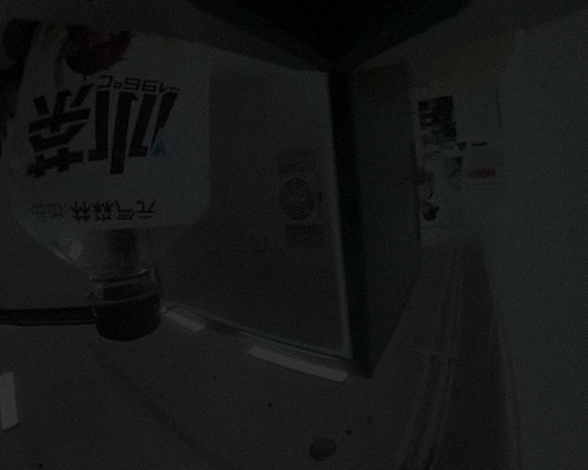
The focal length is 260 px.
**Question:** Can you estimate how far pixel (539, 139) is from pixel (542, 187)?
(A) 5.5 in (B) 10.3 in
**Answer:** B

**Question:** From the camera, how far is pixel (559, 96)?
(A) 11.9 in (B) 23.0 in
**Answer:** B

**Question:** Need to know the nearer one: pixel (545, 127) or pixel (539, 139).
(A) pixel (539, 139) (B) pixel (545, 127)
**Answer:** B

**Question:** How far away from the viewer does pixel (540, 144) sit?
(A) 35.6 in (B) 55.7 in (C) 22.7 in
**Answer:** A

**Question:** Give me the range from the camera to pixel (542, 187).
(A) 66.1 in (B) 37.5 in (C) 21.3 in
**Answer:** B

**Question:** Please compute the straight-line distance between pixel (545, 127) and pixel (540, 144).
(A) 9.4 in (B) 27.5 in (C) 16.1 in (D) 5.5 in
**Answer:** D

